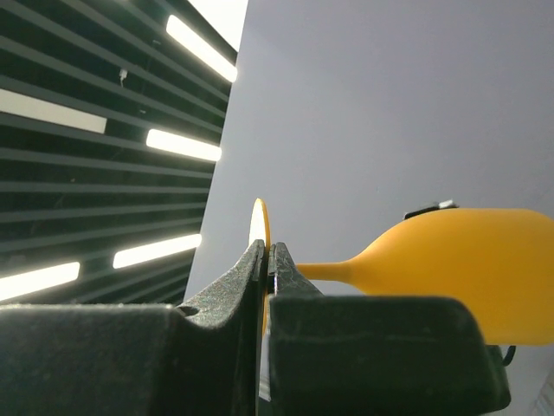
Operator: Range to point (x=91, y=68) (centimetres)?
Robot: About 174.8 centimetres
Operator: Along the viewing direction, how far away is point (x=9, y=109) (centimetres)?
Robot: About 145.2 centimetres
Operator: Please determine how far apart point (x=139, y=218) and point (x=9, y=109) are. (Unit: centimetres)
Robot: About 113.0 centimetres
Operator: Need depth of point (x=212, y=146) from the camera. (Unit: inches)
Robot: About 117.1 inches
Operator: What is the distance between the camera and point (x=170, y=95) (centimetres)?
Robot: About 235.4 centimetres
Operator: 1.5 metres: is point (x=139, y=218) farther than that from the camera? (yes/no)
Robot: Yes
